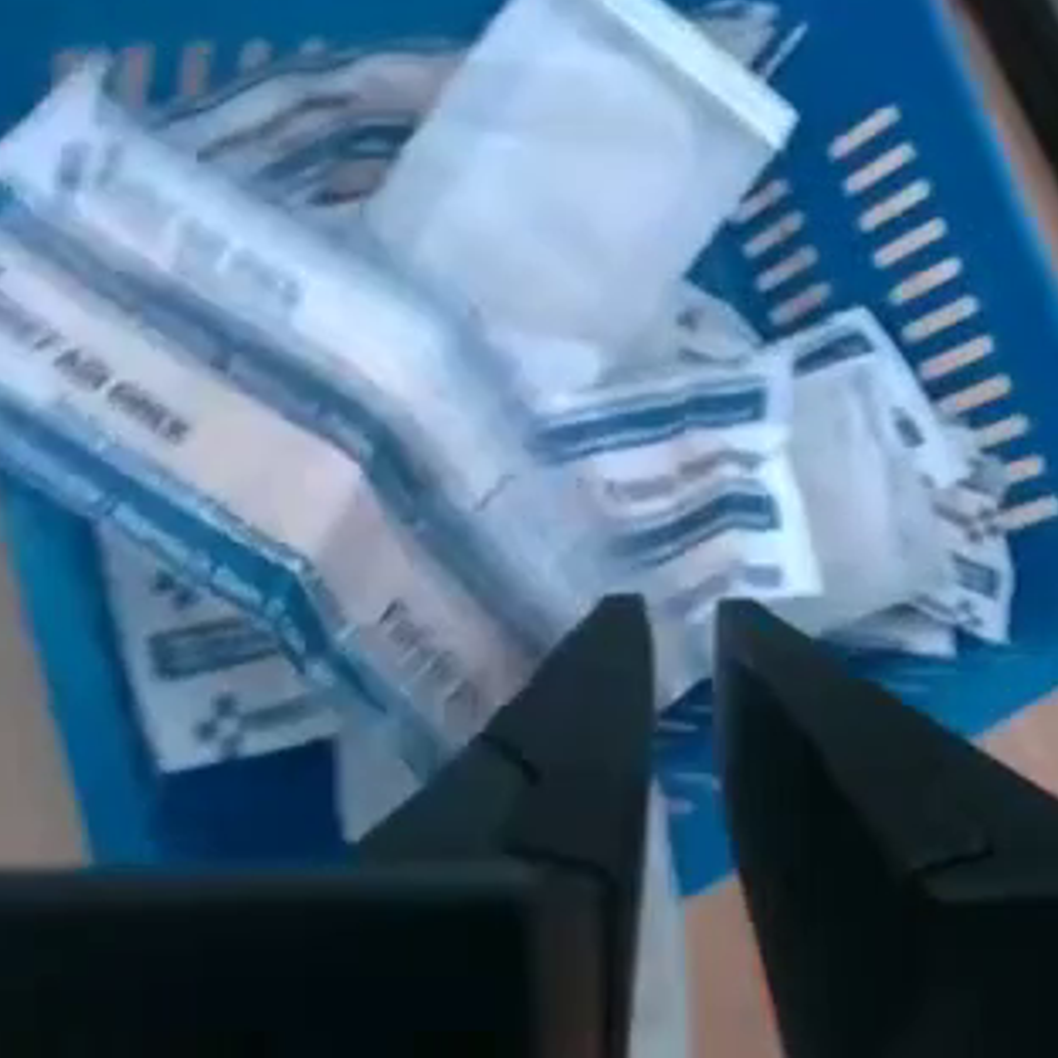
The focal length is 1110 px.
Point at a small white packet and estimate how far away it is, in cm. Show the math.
Position in the image: (595, 144)
Opposite edges: (478, 313), (681, 17)
Size in pixels = √((681 - 478)² + (313 - 17)²) = 359 px
Actual size ≈ 4.5 cm
Distance from the camera = focal length · actual size / size in pixels = 1110 · 4.5 / 359 = 13.9 cm
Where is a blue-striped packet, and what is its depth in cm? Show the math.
Position in the image: (181, 361)
Opposite edges: (139, 543), (350, 256)
Size in pixels = √((350 - 139)² + (543 - 256)²) = 356 px
Actual size ≈ 3.7 cm
Distance from the camera = focal length · actual size / size in pixels = 1110 · 3.7 / 356 = 11.5 cm
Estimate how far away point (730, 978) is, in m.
0.172
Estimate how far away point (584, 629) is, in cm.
9.7
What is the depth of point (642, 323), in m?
0.142
